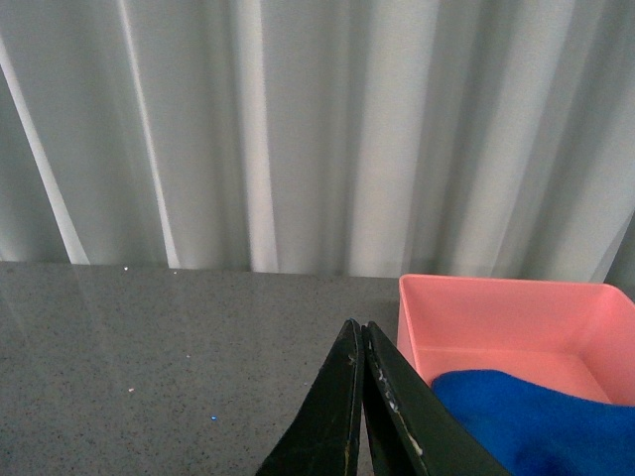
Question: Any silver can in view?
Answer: No.

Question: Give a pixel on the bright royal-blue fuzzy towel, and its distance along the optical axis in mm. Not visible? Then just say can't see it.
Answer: (526, 421), 374 mm

